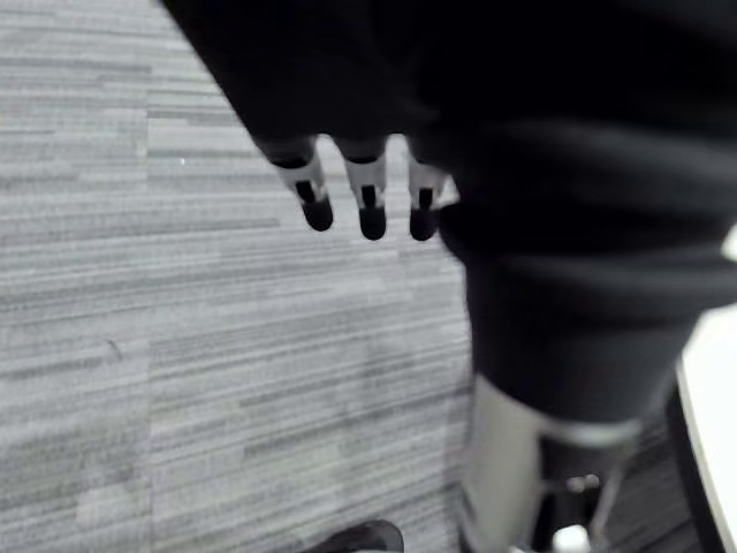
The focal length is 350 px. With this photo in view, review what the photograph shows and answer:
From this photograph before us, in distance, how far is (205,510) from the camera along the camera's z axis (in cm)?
39.4

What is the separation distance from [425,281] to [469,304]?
20.22 inches

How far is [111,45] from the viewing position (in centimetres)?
65.6

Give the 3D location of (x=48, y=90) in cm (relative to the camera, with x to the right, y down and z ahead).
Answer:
(-55.3, -33.1, 57.8)

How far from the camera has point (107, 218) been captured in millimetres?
505

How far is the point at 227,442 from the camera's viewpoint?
1.393 ft

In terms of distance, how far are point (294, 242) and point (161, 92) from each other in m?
0.39

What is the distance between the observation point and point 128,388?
1.384ft

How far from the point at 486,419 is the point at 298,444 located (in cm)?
41.8

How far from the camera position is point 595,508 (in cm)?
8.0

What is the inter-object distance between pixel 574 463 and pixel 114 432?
0.49 m

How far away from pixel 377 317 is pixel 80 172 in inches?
19.70

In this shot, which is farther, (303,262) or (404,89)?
(303,262)

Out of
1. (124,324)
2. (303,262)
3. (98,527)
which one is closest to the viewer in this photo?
(98,527)

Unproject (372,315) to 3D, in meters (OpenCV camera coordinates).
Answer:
(-0.009, 0.043, 0.539)

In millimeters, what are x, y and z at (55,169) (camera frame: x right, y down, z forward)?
(-482, -175, 519)

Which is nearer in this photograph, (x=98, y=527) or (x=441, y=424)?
(x=98, y=527)

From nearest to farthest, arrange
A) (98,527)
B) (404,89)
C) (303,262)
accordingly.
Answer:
(404,89) → (98,527) → (303,262)

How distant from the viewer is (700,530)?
21.4 centimetres

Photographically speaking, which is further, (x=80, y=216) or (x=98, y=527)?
(x=80, y=216)

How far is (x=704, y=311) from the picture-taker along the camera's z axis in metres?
0.06

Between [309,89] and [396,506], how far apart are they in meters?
0.49

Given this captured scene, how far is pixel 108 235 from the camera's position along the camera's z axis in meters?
0.49
